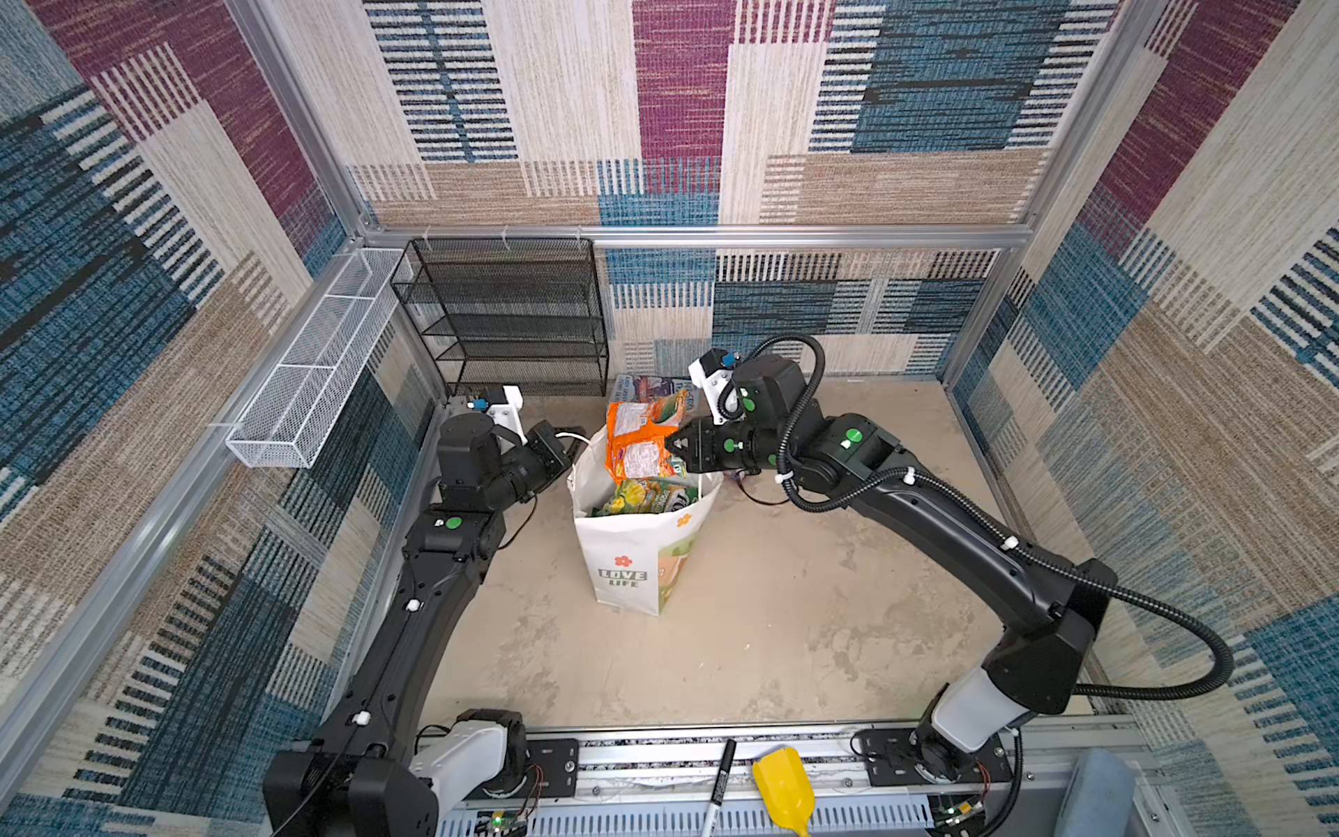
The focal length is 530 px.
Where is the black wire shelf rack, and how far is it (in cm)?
(475, 295), 107.2 cm
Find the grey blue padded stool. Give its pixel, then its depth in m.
(1100, 798), 0.695 m
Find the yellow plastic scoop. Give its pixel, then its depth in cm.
(784, 781), 73.3 cm
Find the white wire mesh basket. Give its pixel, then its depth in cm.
(345, 318), 86.1 cm
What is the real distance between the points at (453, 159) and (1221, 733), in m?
1.348
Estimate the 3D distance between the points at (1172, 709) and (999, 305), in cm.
74.5
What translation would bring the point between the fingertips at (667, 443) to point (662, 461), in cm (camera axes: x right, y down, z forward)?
-0.8, 2.4, 0.1
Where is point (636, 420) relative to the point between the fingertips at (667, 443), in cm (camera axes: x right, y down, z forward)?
-4.5, -3.2, 3.7
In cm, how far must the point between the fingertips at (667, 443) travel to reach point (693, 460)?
10.4
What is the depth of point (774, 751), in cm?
76.0
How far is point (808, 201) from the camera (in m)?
0.956
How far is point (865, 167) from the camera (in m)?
0.909
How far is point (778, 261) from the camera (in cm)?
105.7
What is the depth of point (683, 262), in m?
1.054
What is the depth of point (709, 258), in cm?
104.7
